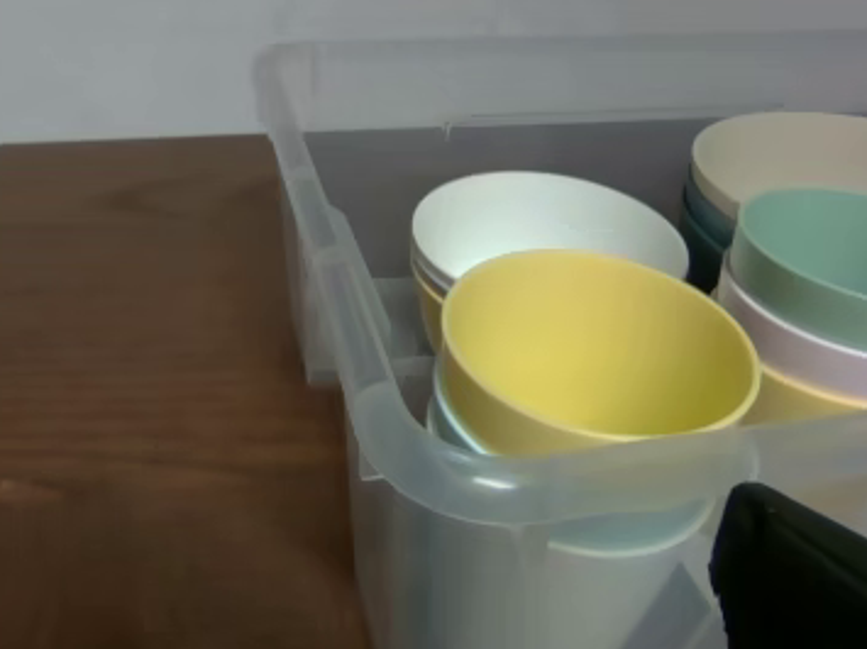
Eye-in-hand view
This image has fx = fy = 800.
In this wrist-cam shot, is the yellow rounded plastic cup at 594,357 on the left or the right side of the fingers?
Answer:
right
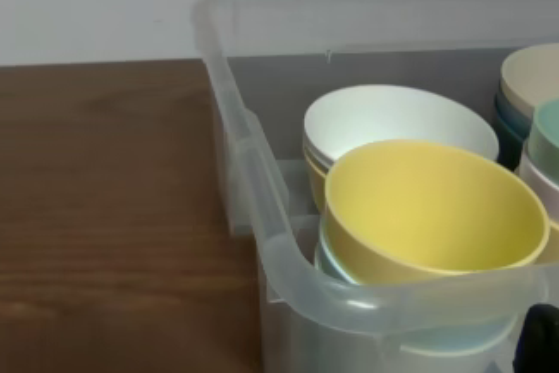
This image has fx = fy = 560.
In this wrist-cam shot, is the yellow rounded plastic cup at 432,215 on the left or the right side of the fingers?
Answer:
right
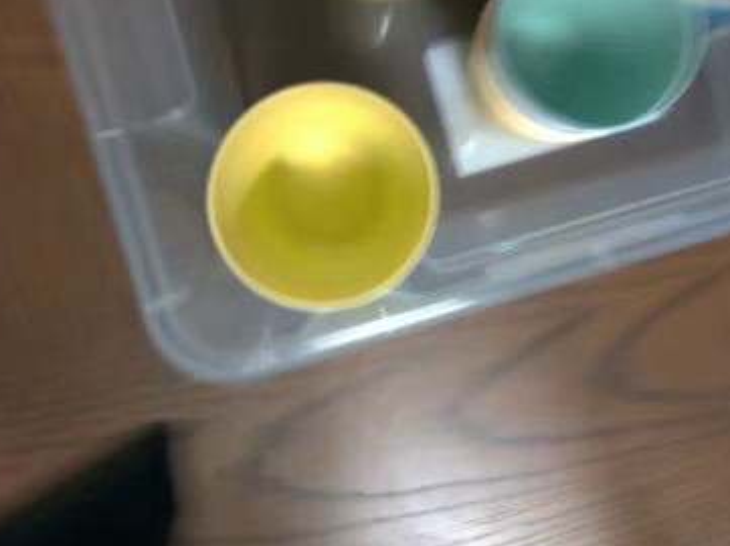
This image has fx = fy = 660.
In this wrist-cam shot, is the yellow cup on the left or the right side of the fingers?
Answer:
left
